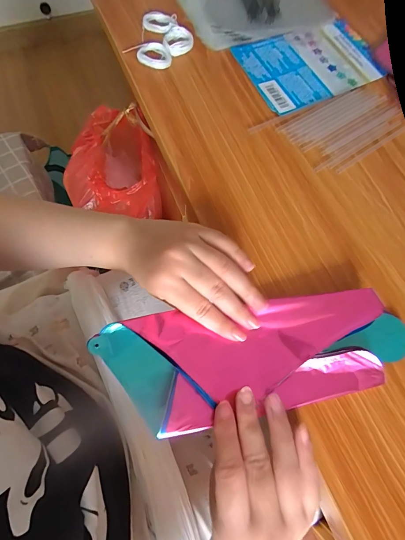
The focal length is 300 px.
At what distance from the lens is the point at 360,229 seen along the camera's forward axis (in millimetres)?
307

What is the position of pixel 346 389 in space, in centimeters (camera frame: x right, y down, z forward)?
(11.8, 9.8, 24.4)

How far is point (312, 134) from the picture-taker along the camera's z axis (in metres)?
0.343

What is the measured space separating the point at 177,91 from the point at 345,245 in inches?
10.34

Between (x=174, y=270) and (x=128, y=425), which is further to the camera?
(x=128, y=425)

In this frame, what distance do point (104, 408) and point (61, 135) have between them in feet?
5.344

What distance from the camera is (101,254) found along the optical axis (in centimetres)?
29.5

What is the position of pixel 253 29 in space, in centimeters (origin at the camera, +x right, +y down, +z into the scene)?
(6.8, -32.2, 39.6)

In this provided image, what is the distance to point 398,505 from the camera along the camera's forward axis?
0.733 ft

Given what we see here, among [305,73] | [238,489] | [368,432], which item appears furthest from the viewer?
[305,73]

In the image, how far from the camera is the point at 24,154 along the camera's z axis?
2.378 feet

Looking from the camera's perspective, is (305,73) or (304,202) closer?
(304,202)

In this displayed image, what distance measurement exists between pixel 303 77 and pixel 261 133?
112 millimetres

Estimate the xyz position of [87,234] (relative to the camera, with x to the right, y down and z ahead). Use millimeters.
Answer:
(-114, -35, 293)

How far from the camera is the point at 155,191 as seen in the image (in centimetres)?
52.4

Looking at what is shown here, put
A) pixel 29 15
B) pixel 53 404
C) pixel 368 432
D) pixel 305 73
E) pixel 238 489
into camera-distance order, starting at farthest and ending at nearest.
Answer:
pixel 29 15
pixel 305 73
pixel 53 404
pixel 368 432
pixel 238 489

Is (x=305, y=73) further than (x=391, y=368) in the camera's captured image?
Yes

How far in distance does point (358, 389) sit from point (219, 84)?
0.366 meters

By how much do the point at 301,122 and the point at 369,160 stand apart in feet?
0.293

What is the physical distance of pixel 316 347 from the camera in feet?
0.820

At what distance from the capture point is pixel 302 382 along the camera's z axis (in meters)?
0.247

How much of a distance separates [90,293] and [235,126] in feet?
1.118

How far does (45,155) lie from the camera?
34.85 inches
